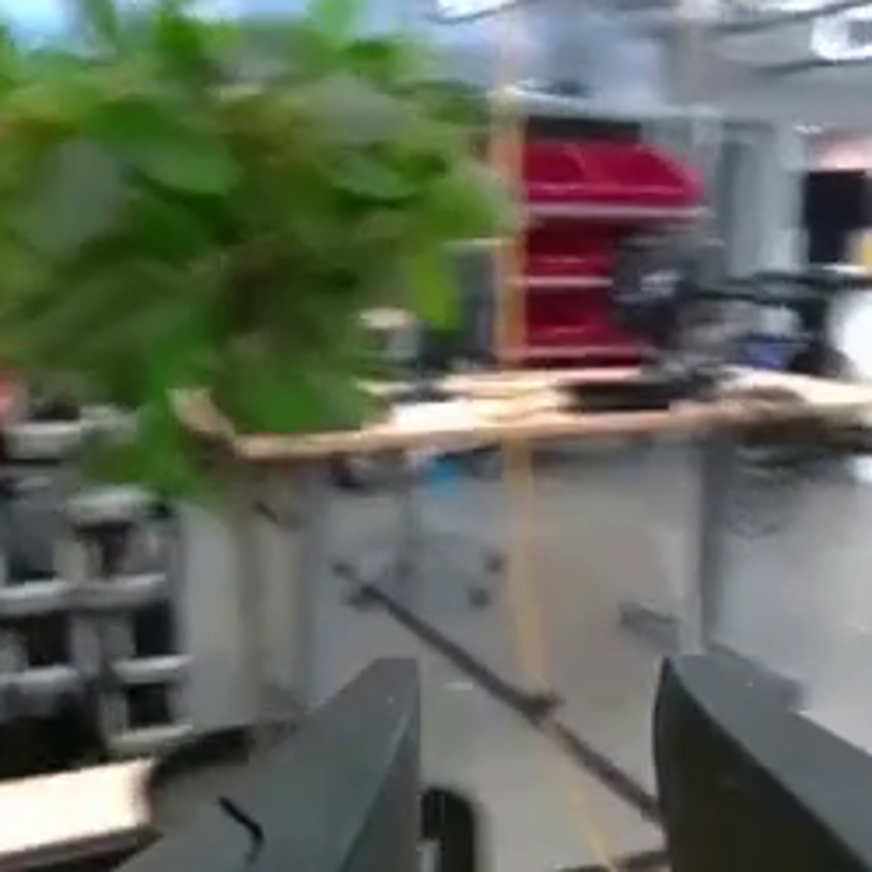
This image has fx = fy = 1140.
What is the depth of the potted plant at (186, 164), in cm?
37.5
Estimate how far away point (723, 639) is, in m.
3.28
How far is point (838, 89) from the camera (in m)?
5.22
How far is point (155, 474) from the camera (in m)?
0.41
